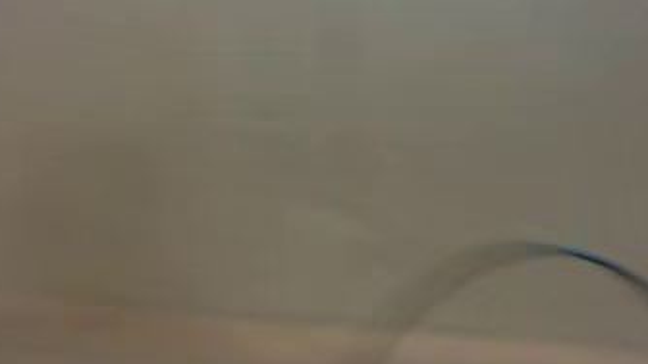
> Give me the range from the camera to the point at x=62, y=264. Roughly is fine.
76 cm.
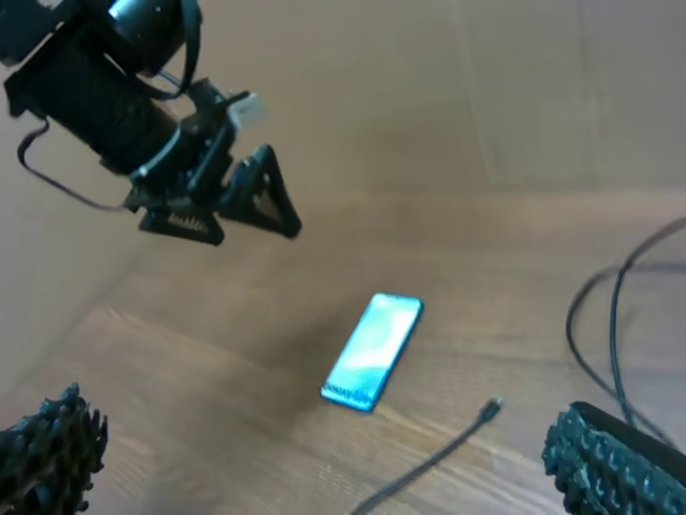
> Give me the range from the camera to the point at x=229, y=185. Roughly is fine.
34 cm.
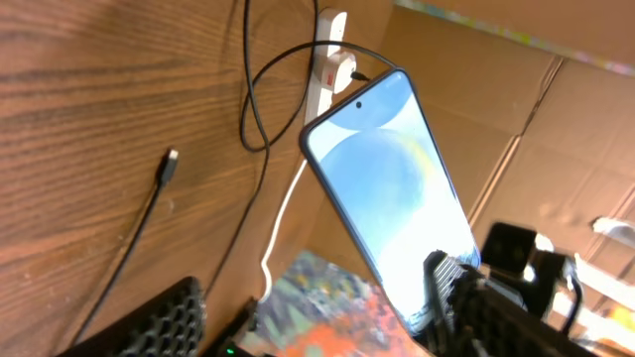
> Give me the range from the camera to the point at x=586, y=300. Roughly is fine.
87 cm.
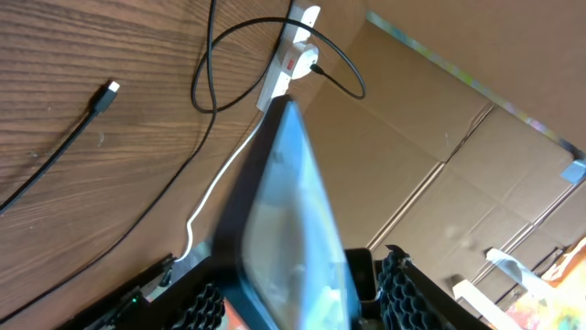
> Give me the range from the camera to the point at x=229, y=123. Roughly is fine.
51 cm.
